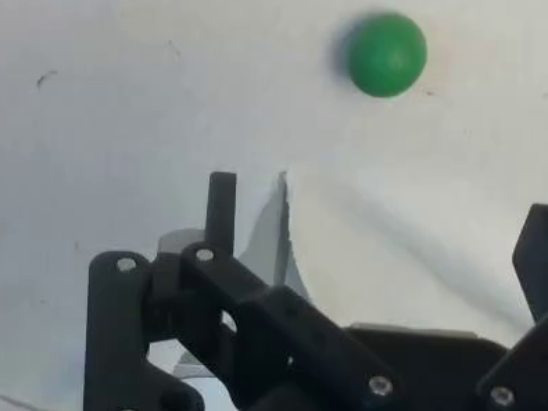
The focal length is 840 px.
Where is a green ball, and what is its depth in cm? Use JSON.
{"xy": [389, 49], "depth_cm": 44.0}
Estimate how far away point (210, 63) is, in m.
0.487
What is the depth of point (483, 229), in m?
0.565
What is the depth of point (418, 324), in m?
0.617
